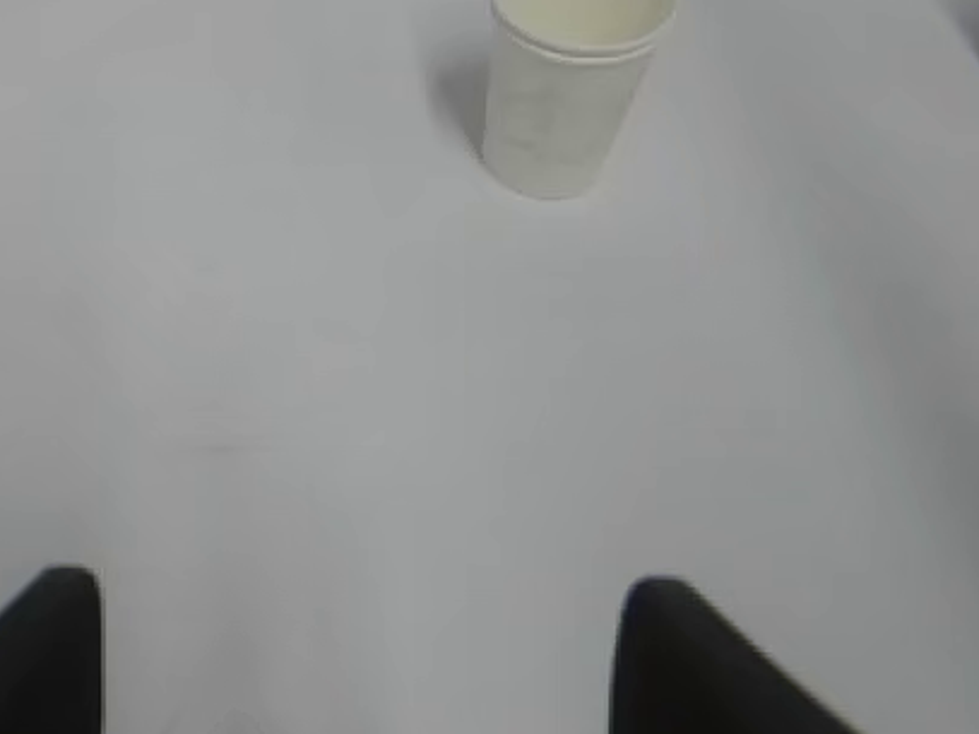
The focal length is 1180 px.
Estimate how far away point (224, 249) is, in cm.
46.1
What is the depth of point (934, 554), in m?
0.390
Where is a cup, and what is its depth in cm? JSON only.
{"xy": [580, 6], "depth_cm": 48.1}
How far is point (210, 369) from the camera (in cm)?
42.3
